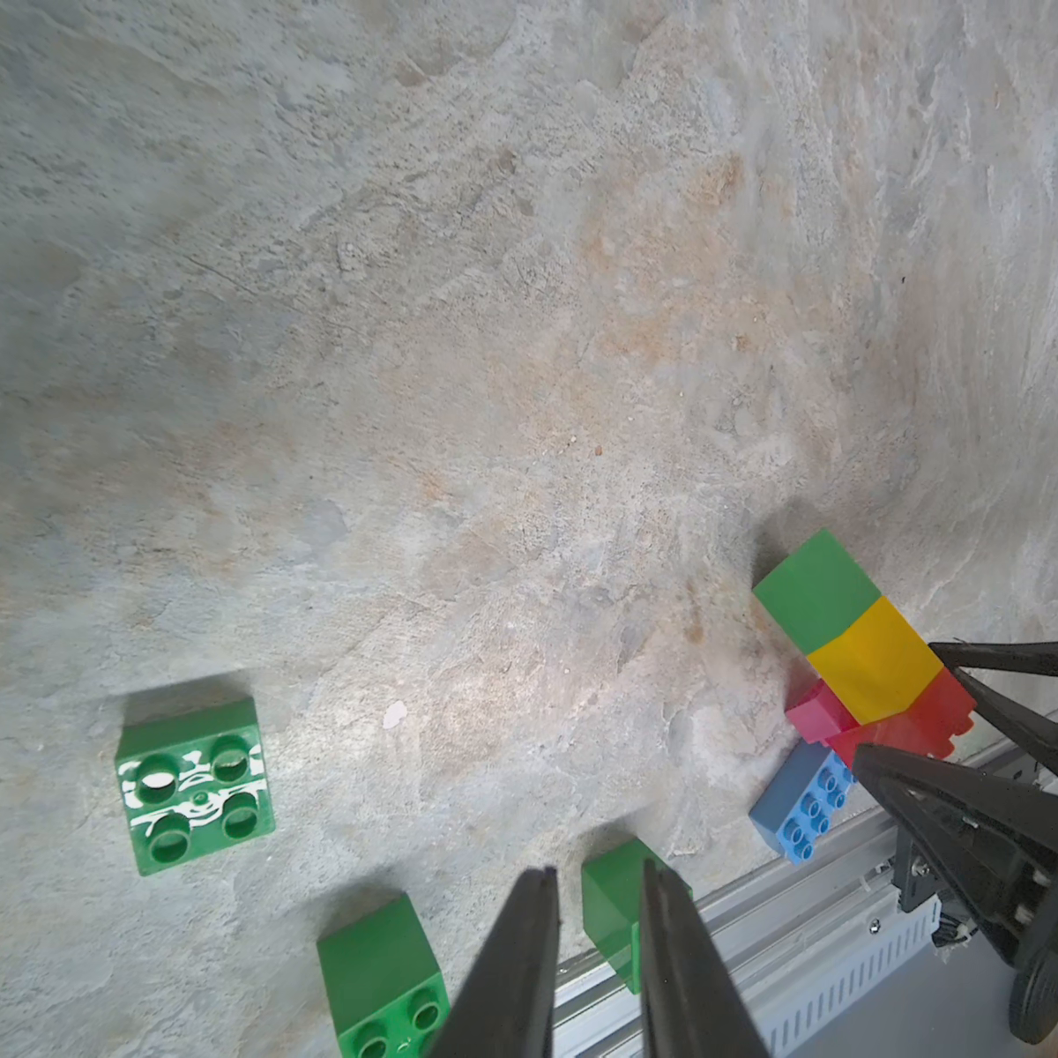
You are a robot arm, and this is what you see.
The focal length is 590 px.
Query: What is the true 3D distance from the green brick located at [188, 762] to the yellow lego brick located at [875, 663] (centimetres)?
Result: Approx. 24.7 cm.
Query: 1.8 cm of clearance, enough for the yellow lego brick located at [875, 663]?
Result: No.
Query: Pick the nearer of the yellow lego brick located at [875, 663] and the green brick located at [188, 762].
Result: The green brick.
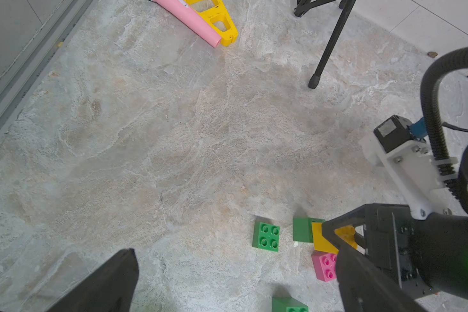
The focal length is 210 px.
Query: What is the true 3D distance from the green brick located at [266, 240] to the pink brick located at [323, 260] (centimetres)?
Result: Approx. 9.3 cm.
Query: 1.8 cm of clearance, enough for the green brick located at [266, 240]?
Result: No.
